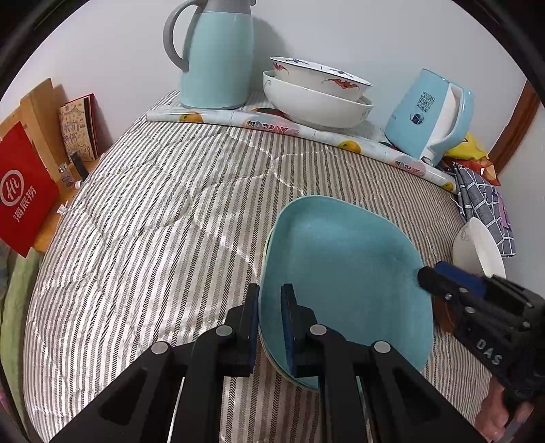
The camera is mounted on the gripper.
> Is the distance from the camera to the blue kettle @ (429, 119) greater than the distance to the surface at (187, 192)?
yes
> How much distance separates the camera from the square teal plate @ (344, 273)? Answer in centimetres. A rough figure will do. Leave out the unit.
15
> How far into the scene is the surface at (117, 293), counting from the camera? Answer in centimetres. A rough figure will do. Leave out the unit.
14
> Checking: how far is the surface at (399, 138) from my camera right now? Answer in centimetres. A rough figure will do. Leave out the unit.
33
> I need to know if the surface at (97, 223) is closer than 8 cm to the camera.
no
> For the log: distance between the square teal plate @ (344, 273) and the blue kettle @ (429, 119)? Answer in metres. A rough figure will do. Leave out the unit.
0.36
